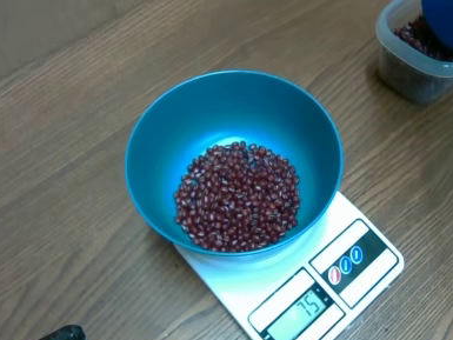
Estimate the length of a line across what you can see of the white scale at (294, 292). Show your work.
Physical span ≈ 15.2 cm
Opposite edges: (232, 316), (357, 208)
Span in pixels = √((357 - 232)² + (316 - 208)²) = 165 px
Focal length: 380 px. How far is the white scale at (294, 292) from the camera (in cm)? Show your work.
Distance from the camera = focal length × physical span / span in pixels = 380 × 15.2 / 165 = 35.0 cm
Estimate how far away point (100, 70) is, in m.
0.466
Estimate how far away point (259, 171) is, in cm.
34.7
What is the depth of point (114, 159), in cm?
41.1
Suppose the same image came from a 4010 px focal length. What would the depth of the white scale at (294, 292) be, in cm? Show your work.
Distance from the camera = focal length × physical span / span in pixels = 4010 × 15.2 / 165 = 369.4 cm
